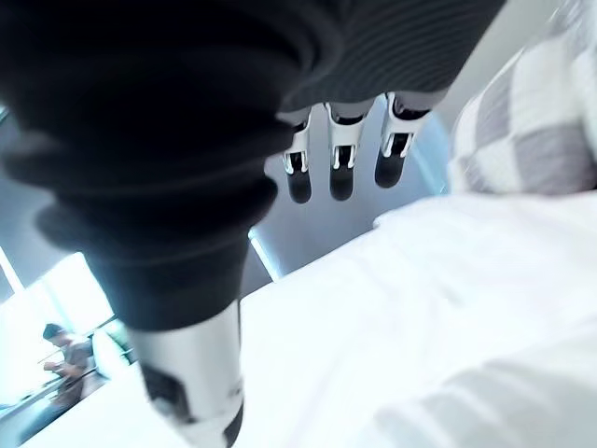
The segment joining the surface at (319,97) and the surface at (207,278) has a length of 5.4 cm.
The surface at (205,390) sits 7.6 cm from the camera.
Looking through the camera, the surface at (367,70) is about 7.1 cm away.
